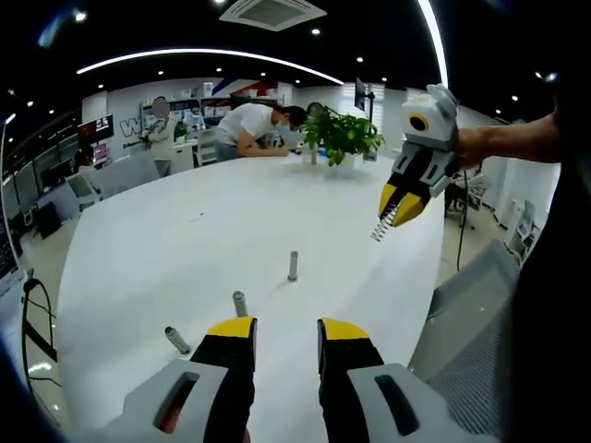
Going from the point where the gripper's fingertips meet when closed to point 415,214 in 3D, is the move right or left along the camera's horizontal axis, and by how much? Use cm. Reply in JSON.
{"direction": "right", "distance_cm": 14.5}

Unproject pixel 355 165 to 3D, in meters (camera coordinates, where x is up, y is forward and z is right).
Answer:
(0.419, 1.163, 0.418)

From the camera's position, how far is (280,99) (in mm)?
5660

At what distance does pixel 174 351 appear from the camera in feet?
0.632

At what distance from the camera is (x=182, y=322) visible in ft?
0.769

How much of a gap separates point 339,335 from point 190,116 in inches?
182.20

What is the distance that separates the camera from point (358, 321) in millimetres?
256

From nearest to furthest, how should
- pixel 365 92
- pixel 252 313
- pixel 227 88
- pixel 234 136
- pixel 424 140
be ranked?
pixel 424 140, pixel 252 313, pixel 234 136, pixel 365 92, pixel 227 88

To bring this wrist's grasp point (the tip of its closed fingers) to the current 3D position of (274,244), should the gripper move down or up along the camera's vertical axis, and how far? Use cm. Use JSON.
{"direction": "up", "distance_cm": 2.9}

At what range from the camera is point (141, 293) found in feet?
0.867

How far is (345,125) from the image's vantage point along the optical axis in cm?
72.0

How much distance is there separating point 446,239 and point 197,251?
2.782 metres

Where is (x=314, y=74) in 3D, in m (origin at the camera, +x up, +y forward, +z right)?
(5.040, 4.780, 0.748)

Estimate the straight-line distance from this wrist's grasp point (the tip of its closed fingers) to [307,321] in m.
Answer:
0.162

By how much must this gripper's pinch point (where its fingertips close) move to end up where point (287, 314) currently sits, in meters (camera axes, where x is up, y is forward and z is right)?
(-0.065, 0.153, -0.009)

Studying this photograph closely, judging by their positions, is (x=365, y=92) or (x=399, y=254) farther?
(x=365, y=92)

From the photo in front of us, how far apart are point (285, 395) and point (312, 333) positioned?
9.7 centimetres

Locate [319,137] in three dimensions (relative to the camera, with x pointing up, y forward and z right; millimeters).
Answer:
(404, 769, 124)

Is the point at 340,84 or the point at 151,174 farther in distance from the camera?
the point at 340,84

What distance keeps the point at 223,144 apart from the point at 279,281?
126.1cm

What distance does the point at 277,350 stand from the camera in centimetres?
21.8

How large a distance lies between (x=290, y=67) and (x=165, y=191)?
20.331ft

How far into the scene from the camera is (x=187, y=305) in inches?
10.30

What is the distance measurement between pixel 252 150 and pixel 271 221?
0.885 meters

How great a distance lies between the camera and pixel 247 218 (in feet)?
1.672

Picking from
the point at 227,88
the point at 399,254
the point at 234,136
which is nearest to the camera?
the point at 399,254

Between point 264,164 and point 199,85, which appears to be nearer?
point 264,164
